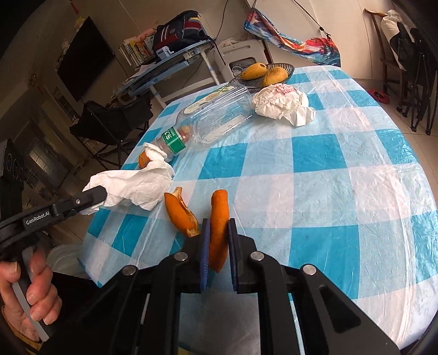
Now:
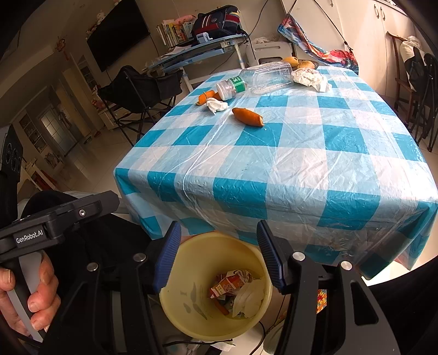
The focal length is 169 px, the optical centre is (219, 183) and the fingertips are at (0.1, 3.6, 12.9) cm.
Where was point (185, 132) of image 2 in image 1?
[122, 226]
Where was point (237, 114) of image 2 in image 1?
[167, 206]
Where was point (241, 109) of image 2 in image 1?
[171, 198]
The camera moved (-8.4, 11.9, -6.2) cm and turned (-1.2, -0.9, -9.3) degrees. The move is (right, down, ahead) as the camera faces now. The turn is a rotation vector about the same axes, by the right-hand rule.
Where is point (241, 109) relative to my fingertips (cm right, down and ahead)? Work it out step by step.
Same point in image 1: (171, 198)
Lens distortion: too large to triangulate
Depth ≈ 23.6 cm
Right of the camera ≈ 3.4 cm
Down from the camera ≈ -11.2 cm
From the fingertips = (right, down, depth) - fingertips = (3.4, -11.2, 23.6) - (0.1, 3.6, 12.9) = (3.3, -14.8, 10.7) cm
If I closed now, would that point be between the fingertips? no
